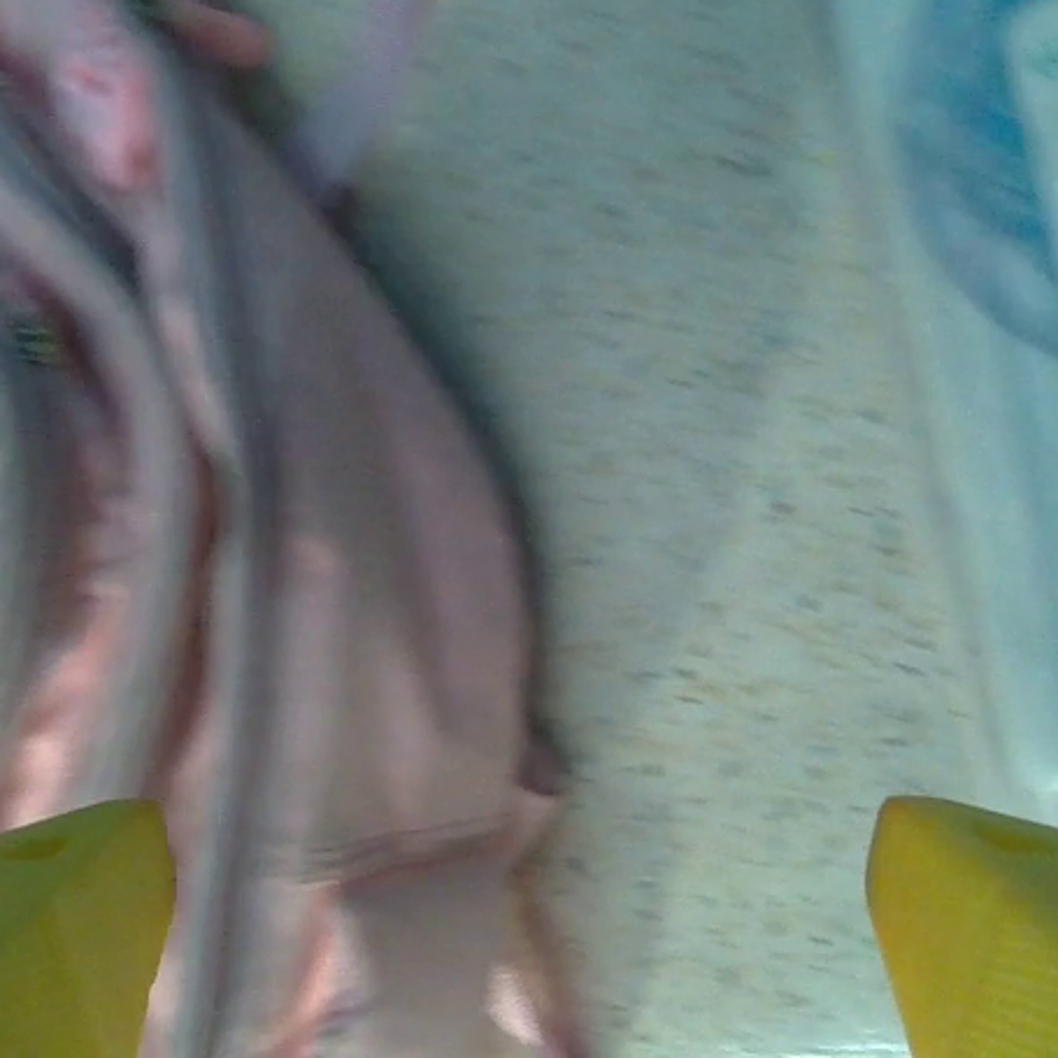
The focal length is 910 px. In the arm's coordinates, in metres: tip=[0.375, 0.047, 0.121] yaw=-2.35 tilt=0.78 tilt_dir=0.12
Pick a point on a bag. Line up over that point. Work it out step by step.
Bag: pixel (138, 517)
Spot straight below the gripper: (854, 679)
Gap right in the picture ≈ -0.124 m
Gap up in the picture ≈ 0.033 m
Picture right, in the arm's axes = (cos(yaw), sin(yaw)) = (cos(-2.35), sin(-2.35)) = (-0.703, -0.711)
Picture up, in the arm's axes = (-sin(yaw), cos(yaw)) = (0.711, -0.703)
Move = gap right × picture right + gap up × picture up = -0.124 × (-0.703, -0.711) + 0.033 × (0.711, -0.703) = (0.111, 0.065) m
Goal = tip + move = (0.375, 0.047) + (0.111, 0.065) = (0.486, 0.112) m
Distance to move = √(0.111² + 0.065²) = 0.129 m
Lined up before moving (within 0.02 m)? 0.129 ≥ 0.02, so no
